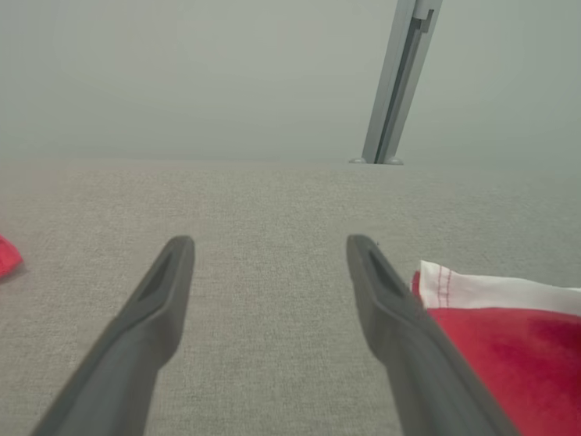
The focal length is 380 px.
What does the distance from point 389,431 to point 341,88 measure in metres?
0.587

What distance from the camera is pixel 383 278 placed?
9.0cm

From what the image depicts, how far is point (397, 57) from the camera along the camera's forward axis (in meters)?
0.652

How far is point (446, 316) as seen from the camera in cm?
22.7

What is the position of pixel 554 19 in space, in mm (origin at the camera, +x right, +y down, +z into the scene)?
(439, -329, 632)

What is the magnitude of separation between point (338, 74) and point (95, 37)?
39.1 cm

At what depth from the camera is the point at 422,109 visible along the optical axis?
0.710m

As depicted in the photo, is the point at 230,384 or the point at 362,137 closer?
the point at 230,384

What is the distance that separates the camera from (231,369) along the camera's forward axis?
197 millimetres

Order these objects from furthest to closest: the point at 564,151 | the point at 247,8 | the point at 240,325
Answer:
the point at 564,151, the point at 247,8, the point at 240,325

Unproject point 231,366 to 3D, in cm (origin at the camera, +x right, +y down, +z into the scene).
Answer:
(-3.1, 7.8, 19.7)

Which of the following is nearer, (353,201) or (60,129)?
(353,201)

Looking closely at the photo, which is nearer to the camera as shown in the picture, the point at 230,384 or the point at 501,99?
the point at 230,384

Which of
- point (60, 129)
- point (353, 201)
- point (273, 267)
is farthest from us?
point (60, 129)

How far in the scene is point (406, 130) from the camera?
28.92 inches

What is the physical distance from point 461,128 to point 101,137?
0.664 meters

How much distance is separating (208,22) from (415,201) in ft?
1.423

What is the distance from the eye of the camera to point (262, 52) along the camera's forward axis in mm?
616

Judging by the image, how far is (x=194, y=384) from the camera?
18.8cm

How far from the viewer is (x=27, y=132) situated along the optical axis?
640mm

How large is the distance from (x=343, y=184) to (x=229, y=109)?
356 millimetres

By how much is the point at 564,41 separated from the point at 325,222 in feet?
2.082

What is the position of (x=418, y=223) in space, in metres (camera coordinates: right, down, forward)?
(0.108, 0.005, 0.326)
